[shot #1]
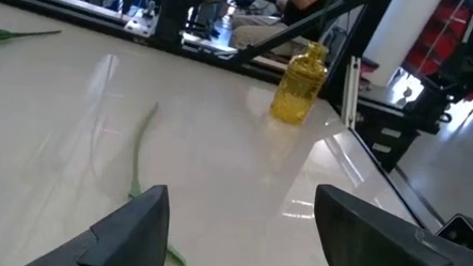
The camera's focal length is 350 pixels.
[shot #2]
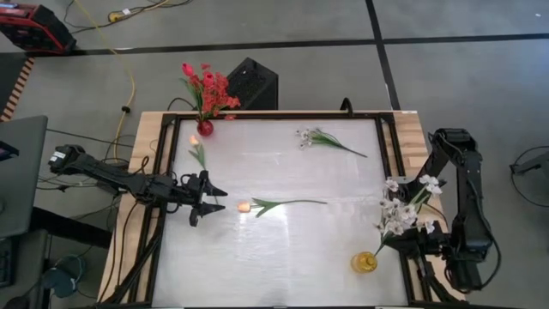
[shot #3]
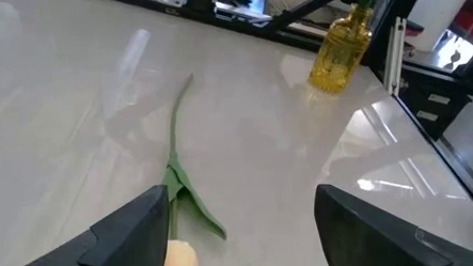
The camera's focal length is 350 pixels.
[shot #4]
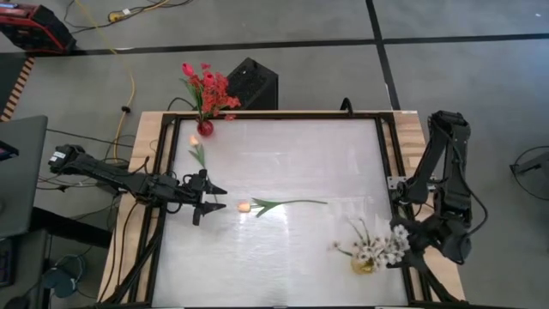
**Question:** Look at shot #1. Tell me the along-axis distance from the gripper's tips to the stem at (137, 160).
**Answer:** Roughly 24.8 centimetres.

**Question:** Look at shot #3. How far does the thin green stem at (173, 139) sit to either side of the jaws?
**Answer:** Around 5.0 centimetres left.

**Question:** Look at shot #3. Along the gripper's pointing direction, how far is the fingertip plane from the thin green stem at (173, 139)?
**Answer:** 24.6 centimetres in the pointing direction.

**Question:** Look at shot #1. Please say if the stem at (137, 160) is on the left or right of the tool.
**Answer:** Going by the photo, left.

